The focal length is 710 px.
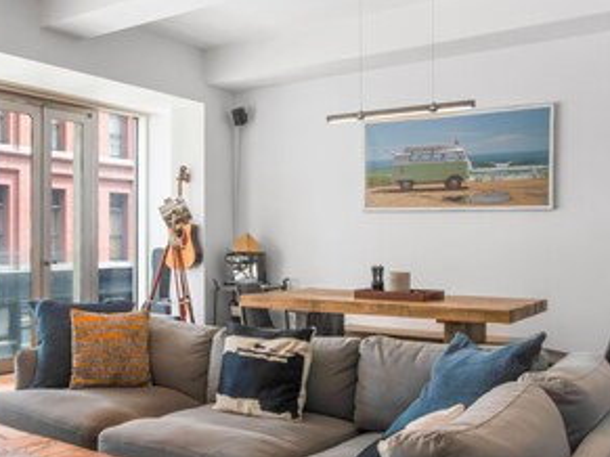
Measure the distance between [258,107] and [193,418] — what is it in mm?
4548

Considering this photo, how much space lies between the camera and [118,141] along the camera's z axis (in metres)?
7.02

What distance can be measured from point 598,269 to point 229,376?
3438mm

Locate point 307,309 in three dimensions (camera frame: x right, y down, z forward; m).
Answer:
(0.00, 0.55, 4.89)

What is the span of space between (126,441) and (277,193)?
4398mm

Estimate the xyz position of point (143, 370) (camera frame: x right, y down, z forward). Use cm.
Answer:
(-85, 74, 361)

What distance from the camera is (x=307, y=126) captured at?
22.3 feet

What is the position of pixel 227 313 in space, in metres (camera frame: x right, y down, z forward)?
(-0.77, 0.82, 6.82)

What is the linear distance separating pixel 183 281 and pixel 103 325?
120 inches

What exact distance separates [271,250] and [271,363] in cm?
394

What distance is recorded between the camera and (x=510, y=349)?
2.32 meters

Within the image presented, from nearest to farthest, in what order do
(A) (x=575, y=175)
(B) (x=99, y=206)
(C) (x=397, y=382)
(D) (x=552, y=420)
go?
(D) (x=552, y=420) < (C) (x=397, y=382) < (A) (x=575, y=175) < (B) (x=99, y=206)

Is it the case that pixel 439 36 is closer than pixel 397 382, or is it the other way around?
pixel 397 382

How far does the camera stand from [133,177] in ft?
23.6

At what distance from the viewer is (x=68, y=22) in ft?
16.0

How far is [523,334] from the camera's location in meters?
5.83

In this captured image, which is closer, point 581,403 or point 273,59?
point 581,403

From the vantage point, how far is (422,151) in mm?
6184

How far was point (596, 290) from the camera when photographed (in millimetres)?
5524

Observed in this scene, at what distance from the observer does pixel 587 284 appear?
5.55m

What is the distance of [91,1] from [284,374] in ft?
10.0

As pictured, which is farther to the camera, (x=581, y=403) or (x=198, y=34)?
(x=198, y=34)

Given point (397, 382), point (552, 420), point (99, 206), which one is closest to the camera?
point (552, 420)
